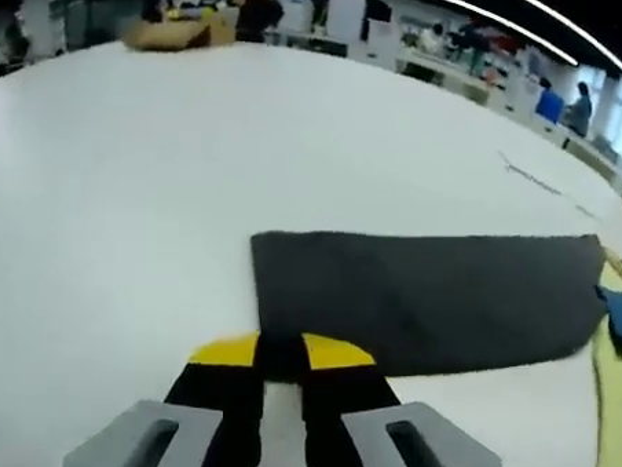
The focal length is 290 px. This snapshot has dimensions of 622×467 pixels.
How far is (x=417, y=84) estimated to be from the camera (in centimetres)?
84.2

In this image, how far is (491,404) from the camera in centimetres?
11.8

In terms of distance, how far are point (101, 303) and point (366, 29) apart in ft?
8.445

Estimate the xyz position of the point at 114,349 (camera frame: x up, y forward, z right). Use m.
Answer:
(-0.057, 0.106, -0.089)

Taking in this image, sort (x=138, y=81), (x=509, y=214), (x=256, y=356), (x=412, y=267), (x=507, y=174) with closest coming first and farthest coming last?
(x=256, y=356) → (x=412, y=267) → (x=509, y=214) → (x=507, y=174) → (x=138, y=81)

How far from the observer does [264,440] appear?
9.6cm

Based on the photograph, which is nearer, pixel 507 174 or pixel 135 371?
pixel 135 371

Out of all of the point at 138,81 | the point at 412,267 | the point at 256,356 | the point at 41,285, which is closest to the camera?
the point at 256,356

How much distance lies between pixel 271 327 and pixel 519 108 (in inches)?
100.29

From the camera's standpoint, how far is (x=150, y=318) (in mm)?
125

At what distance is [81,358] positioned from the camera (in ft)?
0.314

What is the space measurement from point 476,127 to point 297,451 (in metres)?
0.684

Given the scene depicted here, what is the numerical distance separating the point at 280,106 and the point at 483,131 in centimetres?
45.5

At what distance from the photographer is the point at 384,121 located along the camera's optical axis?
16.96 inches

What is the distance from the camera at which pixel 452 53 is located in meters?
4.087

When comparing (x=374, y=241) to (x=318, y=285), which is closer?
(x=318, y=285)

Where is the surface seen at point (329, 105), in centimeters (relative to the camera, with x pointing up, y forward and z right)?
(21.0, 45.0, 3.4)

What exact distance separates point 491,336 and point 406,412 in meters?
0.128

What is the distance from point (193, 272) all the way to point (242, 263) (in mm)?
29

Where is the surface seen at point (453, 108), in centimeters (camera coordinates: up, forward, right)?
(32.0, 65.9, 38.8)

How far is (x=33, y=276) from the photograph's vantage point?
0.378 feet

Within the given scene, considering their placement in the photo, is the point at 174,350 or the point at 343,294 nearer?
the point at 174,350

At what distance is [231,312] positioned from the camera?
141mm
